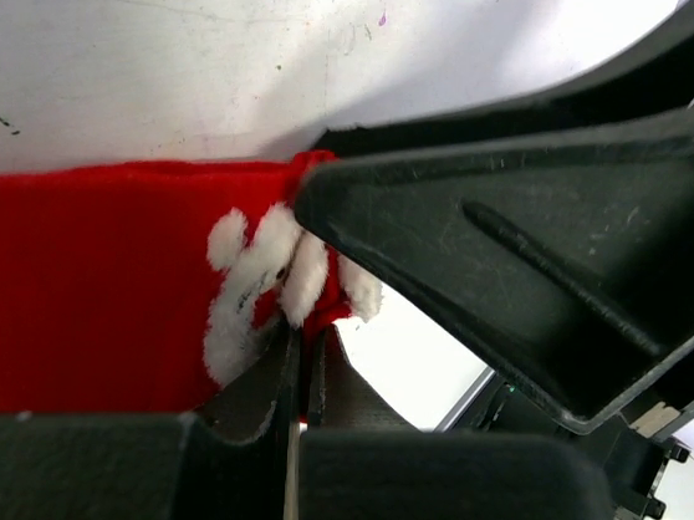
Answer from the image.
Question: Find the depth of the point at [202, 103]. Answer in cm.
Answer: The point at [202, 103] sits about 10.0 cm away.

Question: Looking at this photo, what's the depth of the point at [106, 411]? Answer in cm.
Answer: I'd say 9.7 cm.

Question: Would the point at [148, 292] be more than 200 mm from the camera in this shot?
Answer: nope

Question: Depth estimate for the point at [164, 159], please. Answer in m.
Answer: 0.097 m or so.

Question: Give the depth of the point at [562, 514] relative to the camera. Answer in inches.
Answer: Its depth is about 1.2 in.

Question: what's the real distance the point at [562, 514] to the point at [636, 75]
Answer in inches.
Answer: 5.0 in or so.

